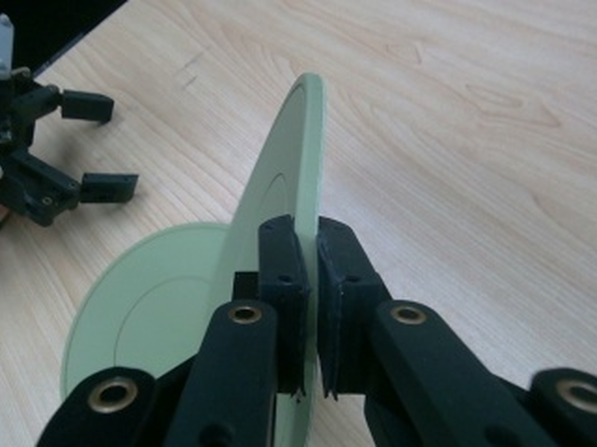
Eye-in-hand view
(1) Which sits in front relative to the camera, the point at x=226, y=393 or the point at x=471, y=136?
Solution: the point at x=226, y=393
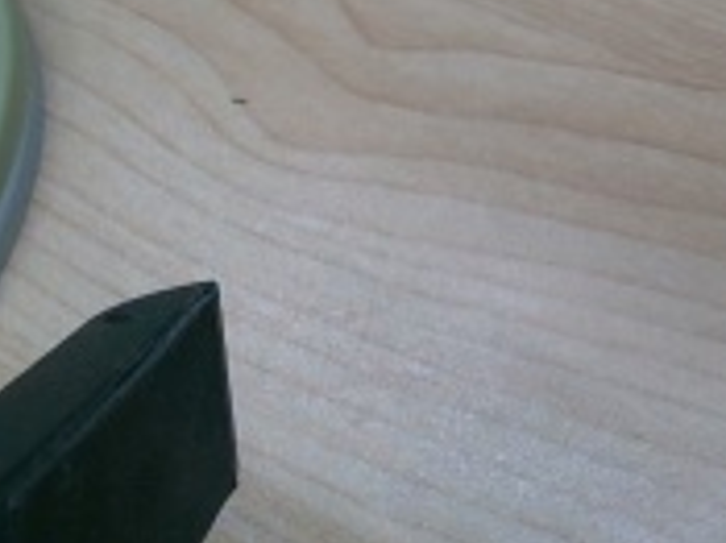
(2) Which sits in front relative to the camera, the point at x=101, y=101 or the point at x=60, y=379?
Solution: the point at x=60, y=379
